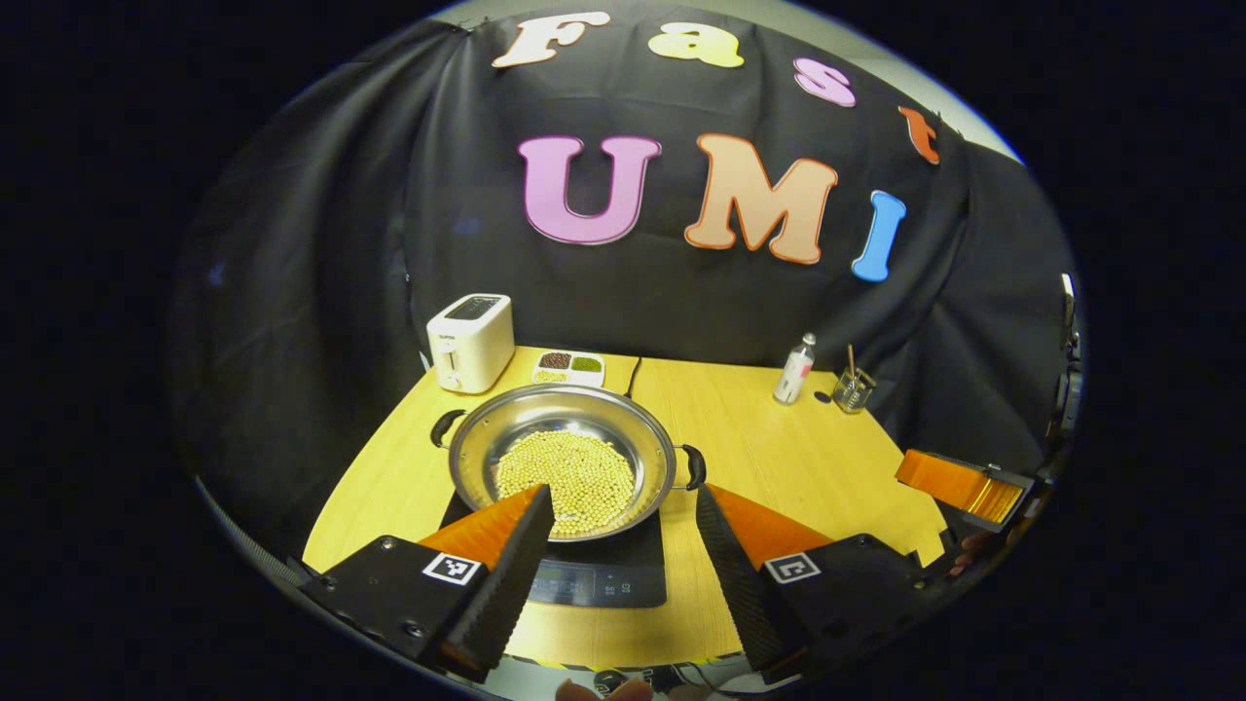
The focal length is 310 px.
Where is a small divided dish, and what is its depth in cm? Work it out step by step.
Location: (565, 366)
Opposite edges: (534, 366), (604, 370)
Apparent size = √((604 - 534)² + (370 - 366)²) = 70 px
True size ≈ 15.8 cm
Depth = focal length · true size / apparent size = 310 · 15.8 / 70 = 70.0 cm
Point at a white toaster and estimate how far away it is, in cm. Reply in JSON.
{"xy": [473, 327], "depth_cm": 52.5}
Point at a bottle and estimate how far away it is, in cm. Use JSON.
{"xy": [798, 366], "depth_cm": 59.2}
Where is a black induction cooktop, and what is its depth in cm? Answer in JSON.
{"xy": [604, 572], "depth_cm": 25.5}
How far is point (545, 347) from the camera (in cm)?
78.8
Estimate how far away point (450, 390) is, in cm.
57.7
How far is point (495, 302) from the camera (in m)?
0.655
